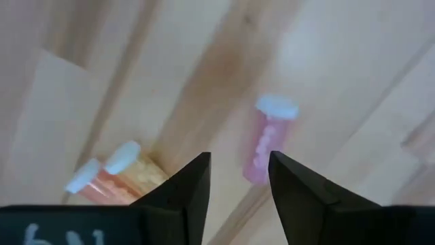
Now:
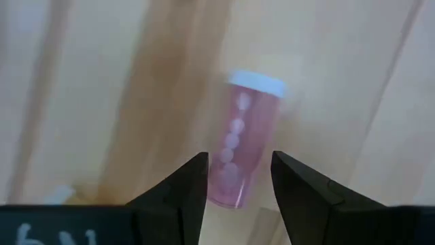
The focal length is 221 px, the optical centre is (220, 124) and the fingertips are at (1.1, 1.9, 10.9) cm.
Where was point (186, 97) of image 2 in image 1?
[229, 99]
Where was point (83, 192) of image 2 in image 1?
[142, 145]
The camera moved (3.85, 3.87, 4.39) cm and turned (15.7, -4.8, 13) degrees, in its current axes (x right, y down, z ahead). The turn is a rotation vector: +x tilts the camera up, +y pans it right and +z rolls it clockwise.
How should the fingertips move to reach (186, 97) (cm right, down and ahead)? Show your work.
Match in image 1: (229, 99)
Lens distortion: small
Corrected for the turn = (229, 99) rotated by (-15.7, 4.8, -13) degrees = (249, 156)
Parallax in x = 249 - 186 = 63 px
Pixels from centre = 249 - 220 = 29 px
Depth = (focal length * move right - pixels from centre * move ahead) / parallax = (221 * 3.85 - 29 * 4.39) / 63 = (850.85 - 127.31) / 63 = 723.54 / 63 = 11.5 cm
Right of the camera = (x - centre x) * depth / focal length = (186 - 220) * 11.5 / 221 = -1.8 cm
Down from the camera = (y - centre y) * depth / focal length = (97 - 124) * 11.5 / 221 = -1.4 cm
Offset = (right, down, depth) - fingertips = (-1.8, -1.4, 11.5) - (1.1, 1.9, 10.9) = (-2.9, -3.3, 0.6) cm
Would the fingertips close on that exact spot? no
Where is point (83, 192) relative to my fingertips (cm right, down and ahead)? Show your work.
Match in image 1: (142, 145)
Lens distortion: small
Corrected for the turn = (142, 145) rotated by (-15.7, 4.8, -13) degrees = (171, 224)
Parallax in x = 171 - 83 = 88 px
Pixels from centre = 171 - 220 = -49 px
Depth = (focal length * move right - pixels from centre * move ahead) / parallax = (221 * 3.85 - (-49) * 4.39) / 88 = (850.85 - (-215.11)) / 88 = 1065.96 / 88 = 12.1 cm
Right of the camera = (x - centre x) * depth / focal length = (83 - 220) * 12.1 / 221 = -7.5 cm
Down from the camera = (y - centre y) * depth / focal length = (192 - 124) * 12.1 / 221 = 3.7 cm
Offset = (right, down, depth) - fingertips = (-7.5, 3.7, 12.1) - (1.1, 1.9, 10.9) = (-8.6, 1.8, 1.2) cm
Would the fingertips close on that exact spot? no
